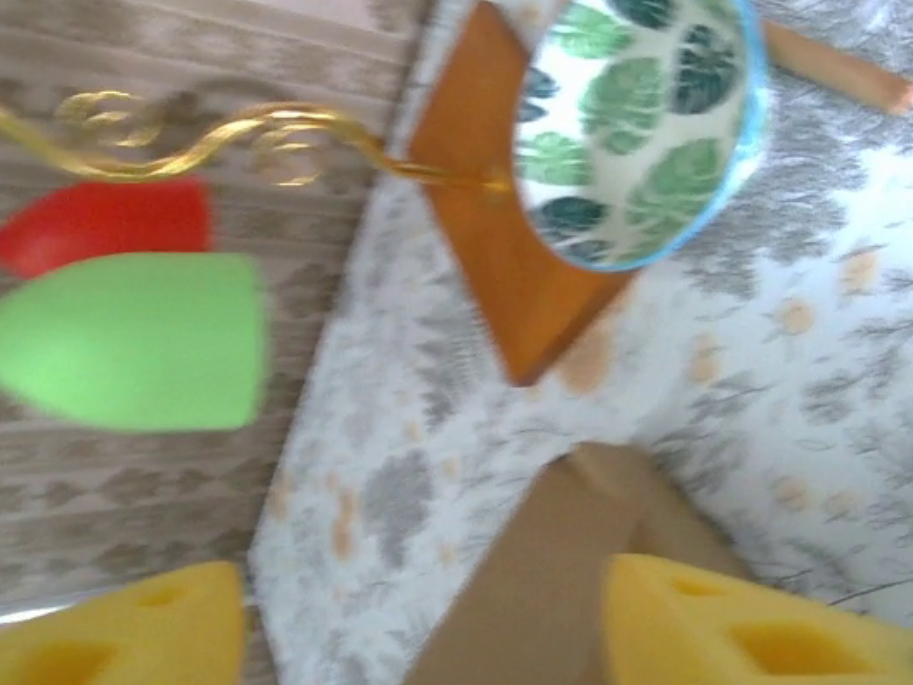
how wide the bowl is? Use cm.
12 cm

So how far away from us is the bowl in this picture? Use cm.
31 cm

Find the real distance, not the image one, between the bowl at pixel 640,111 and the cardboard at pixel 505,677. Use cm.
24 cm

